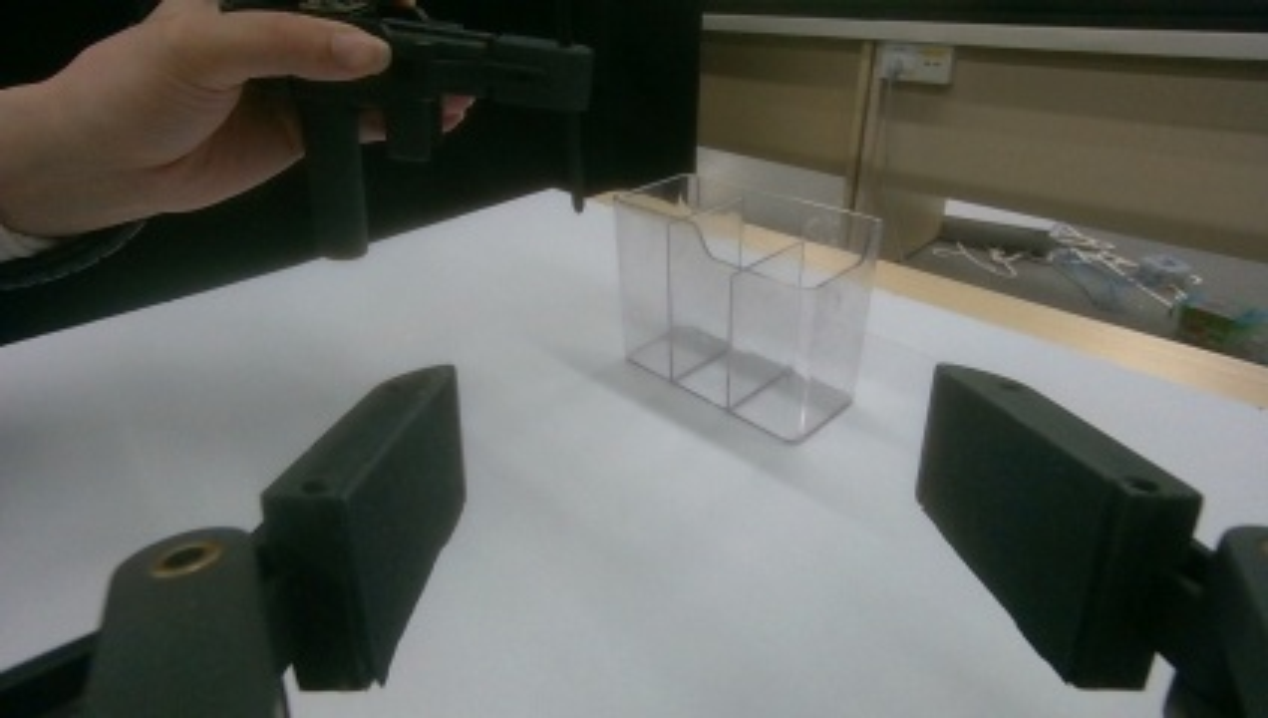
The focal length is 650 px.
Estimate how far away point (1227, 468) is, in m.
0.296
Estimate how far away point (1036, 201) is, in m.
1.476
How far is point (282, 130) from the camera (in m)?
0.286
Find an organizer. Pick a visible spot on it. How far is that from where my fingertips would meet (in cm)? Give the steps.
Where the fingertips would meet: pixel (683, 397), depth ≈ 11.2 cm
Organizer: pixel (776, 246), depth ≈ 35.1 cm
Forward = object depth − fingertip depth = 35.1 − 11.2 = 23.9 cm
Right of the fingertips ≈ 6.9 cm
Down from the fingertips ≈ -6.7 cm
Distance = √(forward² + right² + down²) = √(23.9² + 6.9² + (-6.7)²) = 25.8 cm
